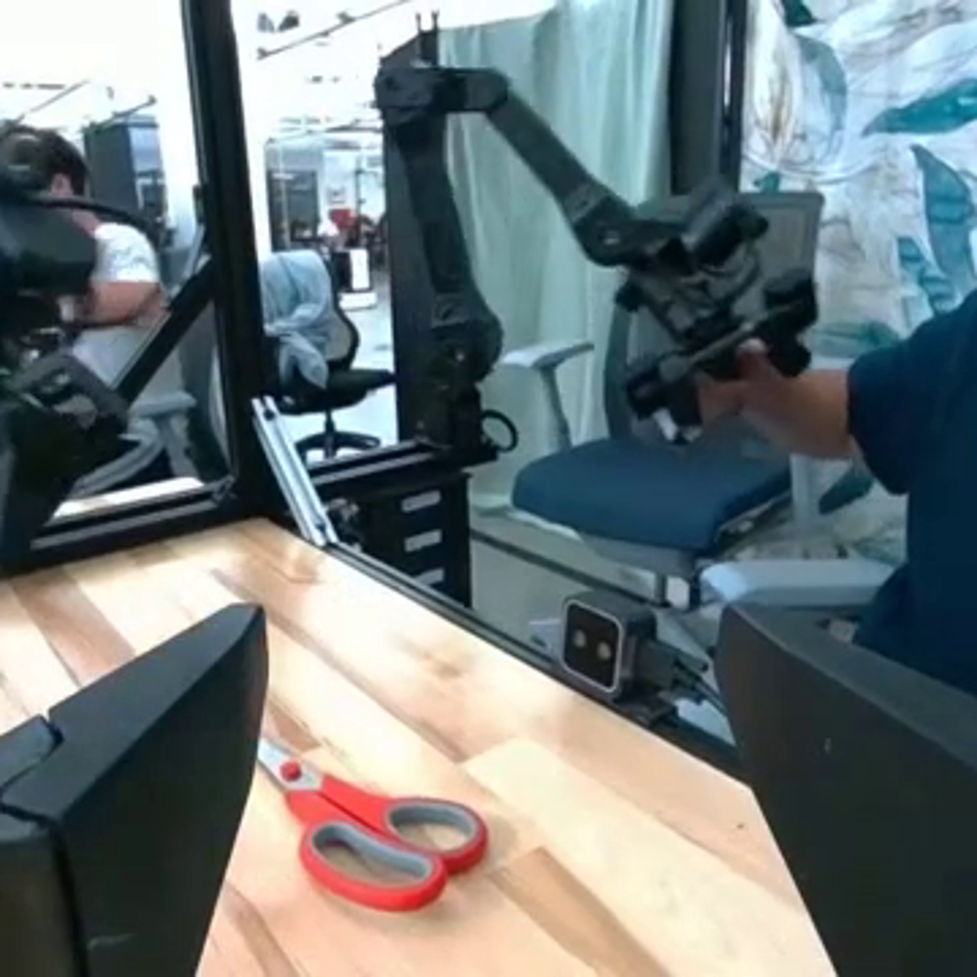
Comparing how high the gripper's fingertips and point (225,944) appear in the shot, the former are higher.
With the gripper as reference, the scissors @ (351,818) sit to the left.
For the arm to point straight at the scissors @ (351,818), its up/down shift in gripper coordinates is 21.2 centimeters down.
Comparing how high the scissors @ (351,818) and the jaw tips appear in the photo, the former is lower.
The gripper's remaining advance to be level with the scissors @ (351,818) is 22.1 centimeters.
